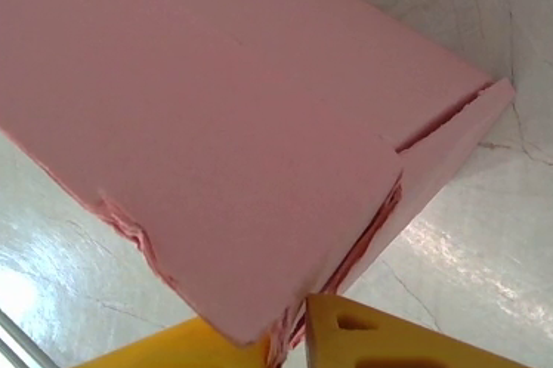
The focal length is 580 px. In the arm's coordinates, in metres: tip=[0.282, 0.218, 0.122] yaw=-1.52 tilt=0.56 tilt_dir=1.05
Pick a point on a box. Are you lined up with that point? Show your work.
Box: at (153, 92)
Where the gripper would land: (443, 167)
Gap right in the image ≈ -0.020 m
Gap up in the image ≈ 0.037 m
Image right, in the arm's axes = (cos(yaw), sin(yaw)) = (cos(-1.52), sin(-1.52)) = (0.051, -0.999)
Image up, in the arm's axes = (-sin(yaw), cos(yaw)) = (0.999, 0.051)
Move = gap right × image right + gap up × image up = -0.020 × (0.051, -0.999) + 0.037 × (0.999, 0.051) = (0.036, 0.022) m
Target = tip + move = (0.282, 0.218) + (0.036, 0.022) = (0.318, 0.240) m
Length of the move = √(0.036² + 0.022²) = 0.042 m
Lined up (within 0.02 m)? 0.042 ≥ 0.02, so no
